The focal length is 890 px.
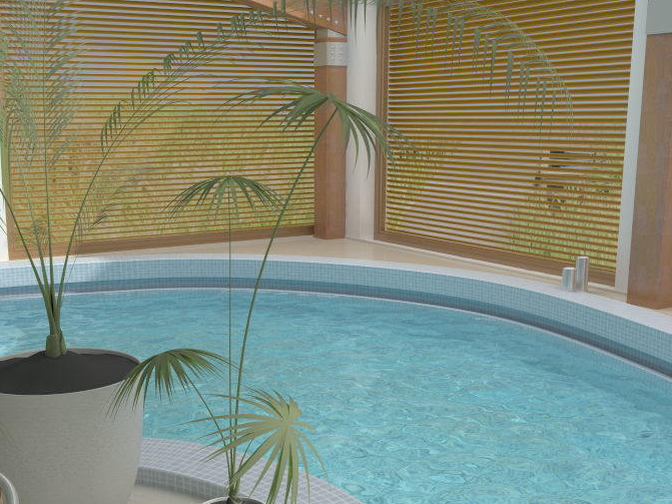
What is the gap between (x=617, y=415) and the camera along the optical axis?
563 centimetres

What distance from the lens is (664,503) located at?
14.3 feet

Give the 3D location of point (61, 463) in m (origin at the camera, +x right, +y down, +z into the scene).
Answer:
(-0.97, 0.75, 3.04)

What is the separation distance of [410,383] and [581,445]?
1445mm

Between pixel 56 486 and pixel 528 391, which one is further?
pixel 528 391

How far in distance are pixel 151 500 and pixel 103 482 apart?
1.79 ft

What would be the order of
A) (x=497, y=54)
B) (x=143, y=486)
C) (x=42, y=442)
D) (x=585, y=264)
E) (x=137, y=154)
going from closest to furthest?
(x=42, y=442) → (x=143, y=486) → (x=585, y=264) → (x=497, y=54) → (x=137, y=154)

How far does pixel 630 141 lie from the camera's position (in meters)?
7.97

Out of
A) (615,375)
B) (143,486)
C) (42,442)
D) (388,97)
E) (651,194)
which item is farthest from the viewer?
(388,97)

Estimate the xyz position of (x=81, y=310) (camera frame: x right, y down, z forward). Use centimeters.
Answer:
(-248, 56, 849)

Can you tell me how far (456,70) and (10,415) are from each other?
27.2ft

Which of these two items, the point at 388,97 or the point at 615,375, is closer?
the point at 615,375

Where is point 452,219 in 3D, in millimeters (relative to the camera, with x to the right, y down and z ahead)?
(2119, -578, 16558)

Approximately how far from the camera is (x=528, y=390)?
6.12 metres

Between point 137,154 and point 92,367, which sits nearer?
point 92,367

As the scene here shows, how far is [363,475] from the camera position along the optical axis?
461cm

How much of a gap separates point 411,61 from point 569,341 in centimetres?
485

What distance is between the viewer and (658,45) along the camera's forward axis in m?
7.33

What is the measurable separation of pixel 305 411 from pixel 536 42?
540 cm

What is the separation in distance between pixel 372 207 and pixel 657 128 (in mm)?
4675

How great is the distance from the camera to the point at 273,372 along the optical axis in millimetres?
6467

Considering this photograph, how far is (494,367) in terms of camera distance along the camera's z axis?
263 inches

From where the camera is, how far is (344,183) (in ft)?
38.2
